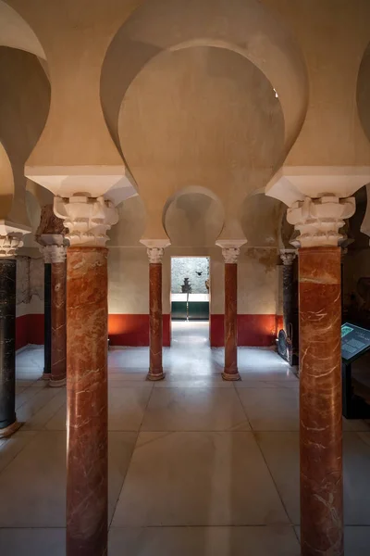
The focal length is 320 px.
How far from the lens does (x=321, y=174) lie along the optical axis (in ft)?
7.97

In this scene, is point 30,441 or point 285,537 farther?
point 30,441

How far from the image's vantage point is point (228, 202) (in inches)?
277

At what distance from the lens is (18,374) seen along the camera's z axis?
26.9ft

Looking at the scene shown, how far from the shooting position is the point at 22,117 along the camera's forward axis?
16.6 ft

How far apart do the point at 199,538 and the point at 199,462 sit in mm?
1273

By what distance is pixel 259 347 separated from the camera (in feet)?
36.3

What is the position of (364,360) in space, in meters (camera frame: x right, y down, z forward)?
(5.34, 2.43, 9.37)

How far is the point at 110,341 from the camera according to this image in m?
11.0

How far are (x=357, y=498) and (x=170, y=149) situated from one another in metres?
6.56

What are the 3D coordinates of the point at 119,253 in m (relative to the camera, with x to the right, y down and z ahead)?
(-2.33, -0.87, 11.27)

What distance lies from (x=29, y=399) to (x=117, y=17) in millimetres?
6738

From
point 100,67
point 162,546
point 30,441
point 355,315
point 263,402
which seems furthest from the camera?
point 355,315

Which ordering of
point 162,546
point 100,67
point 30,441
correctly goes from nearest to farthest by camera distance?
point 100,67
point 162,546
point 30,441

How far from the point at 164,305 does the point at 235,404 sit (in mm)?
5357

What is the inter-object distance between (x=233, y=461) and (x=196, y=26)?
5138mm

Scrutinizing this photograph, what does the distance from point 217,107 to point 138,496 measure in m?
6.47

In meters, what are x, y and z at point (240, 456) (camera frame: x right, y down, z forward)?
(0.81, 2.56, 4.54)

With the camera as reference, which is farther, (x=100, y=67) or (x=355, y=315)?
(x=355, y=315)

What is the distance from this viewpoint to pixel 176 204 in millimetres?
10781

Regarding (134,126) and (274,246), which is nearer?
(134,126)

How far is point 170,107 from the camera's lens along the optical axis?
611 centimetres

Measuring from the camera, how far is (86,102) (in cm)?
247
